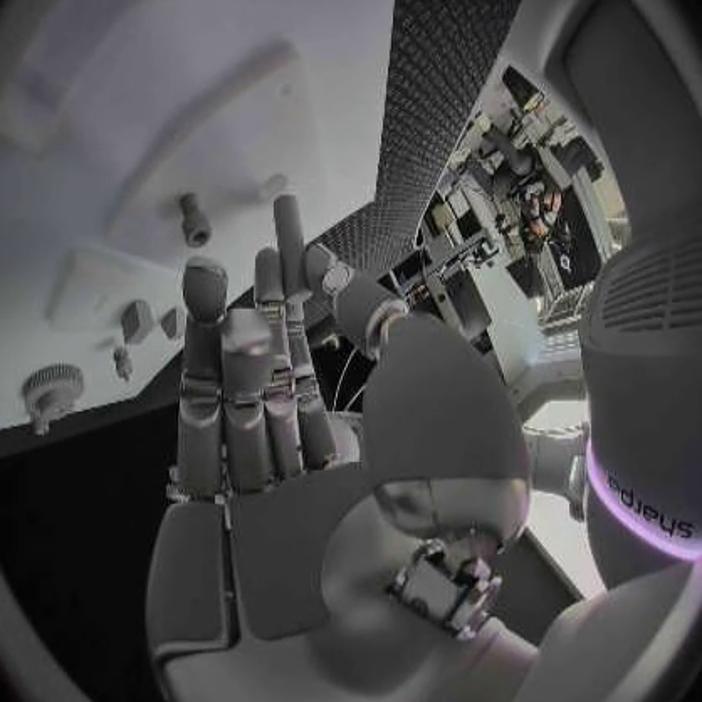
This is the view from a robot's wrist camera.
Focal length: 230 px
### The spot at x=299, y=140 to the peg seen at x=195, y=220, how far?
I get 0.066 meters.

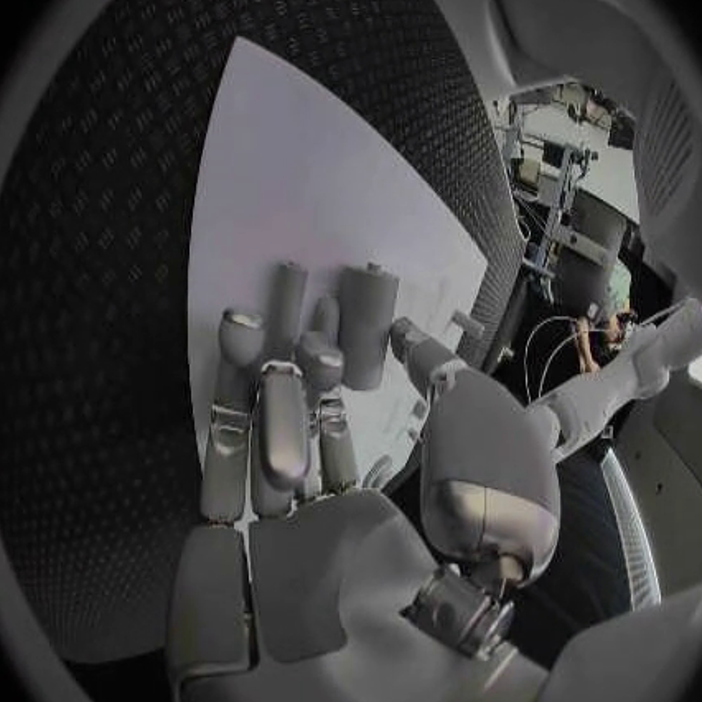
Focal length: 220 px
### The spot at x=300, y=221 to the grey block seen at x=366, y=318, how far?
I get 0.057 meters.

